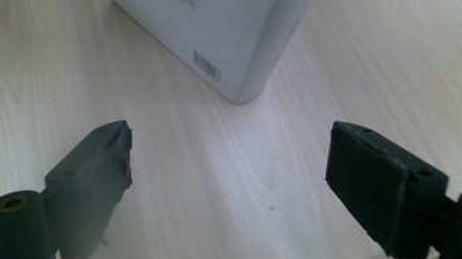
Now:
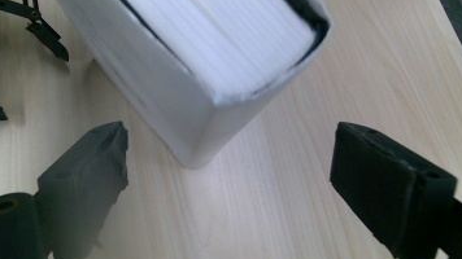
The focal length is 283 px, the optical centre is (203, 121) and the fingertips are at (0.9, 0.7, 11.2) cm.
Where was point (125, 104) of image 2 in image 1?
[153, 44]
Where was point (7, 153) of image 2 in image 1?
[29, 108]
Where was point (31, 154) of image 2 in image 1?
[56, 107]
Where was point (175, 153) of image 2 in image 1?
[218, 88]
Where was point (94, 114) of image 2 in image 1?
[120, 59]
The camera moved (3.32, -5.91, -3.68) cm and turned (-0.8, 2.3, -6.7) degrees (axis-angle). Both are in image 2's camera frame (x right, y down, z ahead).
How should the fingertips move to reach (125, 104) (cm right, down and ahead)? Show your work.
In image 1: (153, 44)
Lens distortion: small
Without the rotation = (153, 44) rotated by (0.8, -2.3, 6.7) degrees = (151, 33)
Shift in y = 33 - 104 = -71 px
Pixels from centre = 33 - 121 = -88 px
Depth = (focal length × move down - pixels from centre × move ahead) / shift = (283 × (-5.91) - (-88) × (-3.68)) / (-71) = (-1672.53 - 323.84) / (-71) = -1996.37 / (-71) = 28.1 cm
Right of the camera = (x - centre x) × depth / focal length = (125 - 203) × 28.1 / 283 = -7.7 cm
Down from the camera = (y - centre y) × depth / focal length = (104 - 121) × 28.1 / 283 = -1.7 cm
Offset = (right, down, depth) - fingertips = (-7.7, -1.7, 28.1) - (0.9, 0.7, 11.2) = (-8.6, -2.4, 16.9) cm
Between the fingers? no
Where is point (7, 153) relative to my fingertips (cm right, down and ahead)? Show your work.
In image 1: (29, 108)
Lens distortion: small
Without the rotation = (29, 108) rotated by (0.8, -2.3, 6.7) degrees = (16, 82)
Shift in y = 82 - 153 = -71 px
Pixels from centre = 82 - 121 = -39 px
Depth = (focal length × move down - pixels from centre × move ahead) / shift = (283 × (-5.91) - (-39) × (-3.68)) / (-71) = (-1672.53 - 143.52) / (-71) = -1816.05 / (-71) = 25.6 cm
Right of the camera ≈ -18.0 cm
Down from the camera ≈ 2.9 cm
Offset = (right, down, depth) - fingertips = (-18.0, 2.9, 25.6) - (0.9, 0.7, 11.2) = (-18.9, 2.2, 14.4) cm
Between the fingers? no
